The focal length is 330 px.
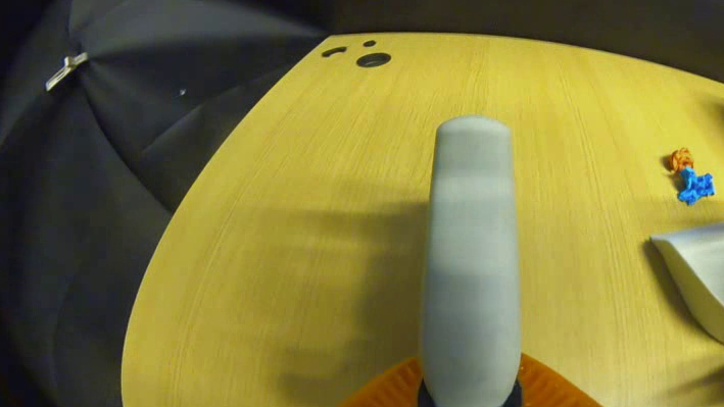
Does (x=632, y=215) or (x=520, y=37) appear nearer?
(x=632, y=215)

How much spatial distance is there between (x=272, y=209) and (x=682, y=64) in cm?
69.2

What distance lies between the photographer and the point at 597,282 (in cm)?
19.0

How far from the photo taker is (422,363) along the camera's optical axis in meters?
0.105

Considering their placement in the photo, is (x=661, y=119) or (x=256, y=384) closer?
(x=256, y=384)

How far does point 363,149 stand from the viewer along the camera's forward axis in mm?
328

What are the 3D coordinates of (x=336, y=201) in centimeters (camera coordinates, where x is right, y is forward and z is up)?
(-2.3, 29.2, 0.2)

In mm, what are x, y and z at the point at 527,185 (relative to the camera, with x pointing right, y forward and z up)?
(145, 262, 19)

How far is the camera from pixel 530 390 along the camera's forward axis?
8.9cm

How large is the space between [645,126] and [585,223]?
21.1 cm

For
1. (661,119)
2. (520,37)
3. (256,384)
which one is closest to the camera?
(256,384)

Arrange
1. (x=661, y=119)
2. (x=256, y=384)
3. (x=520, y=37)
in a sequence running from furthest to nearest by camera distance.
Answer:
(x=520, y=37) > (x=661, y=119) > (x=256, y=384)

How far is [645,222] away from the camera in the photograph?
206mm

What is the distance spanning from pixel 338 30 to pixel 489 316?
1.972 feet

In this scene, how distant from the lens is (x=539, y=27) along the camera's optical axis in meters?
0.402

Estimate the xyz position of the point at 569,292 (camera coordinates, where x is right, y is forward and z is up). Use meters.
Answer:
(0.146, 0.194, -0.076)

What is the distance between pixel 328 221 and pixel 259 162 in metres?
0.130

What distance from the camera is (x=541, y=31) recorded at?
0.408 metres

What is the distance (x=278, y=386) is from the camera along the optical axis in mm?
198

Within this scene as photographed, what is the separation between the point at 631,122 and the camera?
0.937 ft

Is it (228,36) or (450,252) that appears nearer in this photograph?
(450,252)

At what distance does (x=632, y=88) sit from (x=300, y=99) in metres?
0.484

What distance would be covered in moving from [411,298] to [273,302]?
0.109 metres
